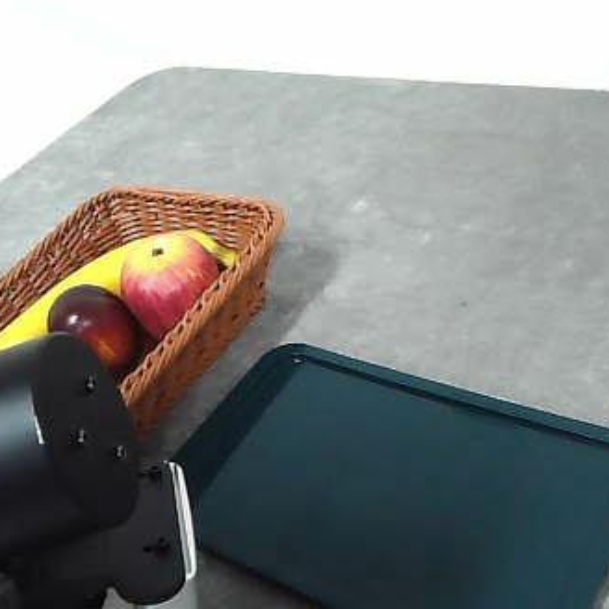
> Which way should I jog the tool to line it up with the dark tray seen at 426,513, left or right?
right
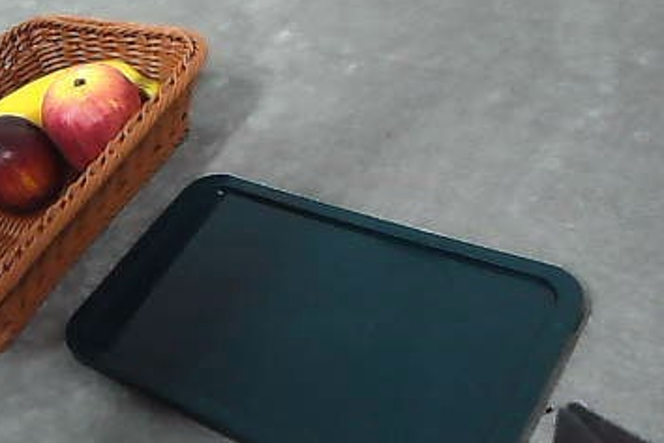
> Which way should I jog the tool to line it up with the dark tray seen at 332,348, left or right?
right
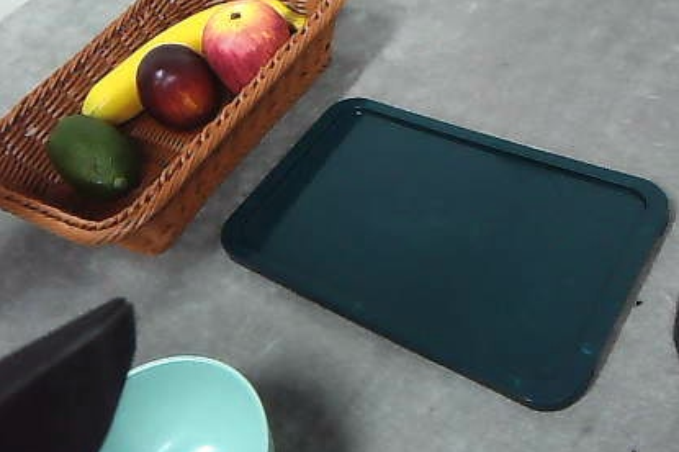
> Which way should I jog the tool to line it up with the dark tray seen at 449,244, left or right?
right
